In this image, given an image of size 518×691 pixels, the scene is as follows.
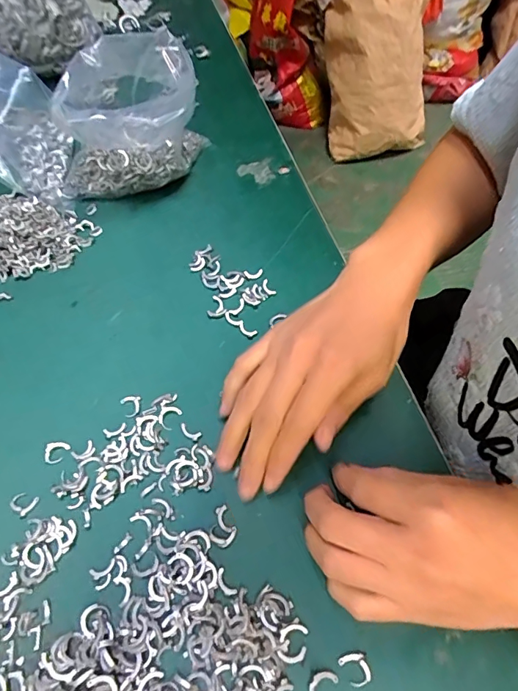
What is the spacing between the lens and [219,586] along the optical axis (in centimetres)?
23.2

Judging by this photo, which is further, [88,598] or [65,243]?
[65,243]

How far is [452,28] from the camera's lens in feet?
5.23

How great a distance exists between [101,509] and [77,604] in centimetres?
4.6

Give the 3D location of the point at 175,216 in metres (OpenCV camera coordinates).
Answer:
(-0.070, -0.109, 0.384)

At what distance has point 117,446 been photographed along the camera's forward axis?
27.3 centimetres

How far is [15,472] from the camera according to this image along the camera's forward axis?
27.1cm

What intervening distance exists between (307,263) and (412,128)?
57.50 inches

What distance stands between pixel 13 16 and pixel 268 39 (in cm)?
128.5

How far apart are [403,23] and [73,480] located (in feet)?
5.28

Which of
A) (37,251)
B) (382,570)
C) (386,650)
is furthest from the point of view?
(37,251)

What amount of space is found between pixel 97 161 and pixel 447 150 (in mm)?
280

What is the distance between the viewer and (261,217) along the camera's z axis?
0.38 m

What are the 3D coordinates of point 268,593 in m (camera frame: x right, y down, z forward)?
(0.005, 0.126, 0.231)

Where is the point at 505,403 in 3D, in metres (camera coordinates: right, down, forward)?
(0.127, 0.030, 0.234)

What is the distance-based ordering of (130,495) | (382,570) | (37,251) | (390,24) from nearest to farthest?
(382,570) < (130,495) < (37,251) < (390,24)

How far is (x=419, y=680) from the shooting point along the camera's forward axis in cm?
21.1

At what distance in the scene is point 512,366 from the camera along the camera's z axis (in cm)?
22.2

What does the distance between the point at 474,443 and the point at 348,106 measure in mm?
1524

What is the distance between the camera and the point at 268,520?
0.25 meters

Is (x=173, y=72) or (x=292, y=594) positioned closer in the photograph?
(x=292, y=594)

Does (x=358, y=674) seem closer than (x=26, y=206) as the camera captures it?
Yes

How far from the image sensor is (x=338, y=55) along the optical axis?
4.763 feet
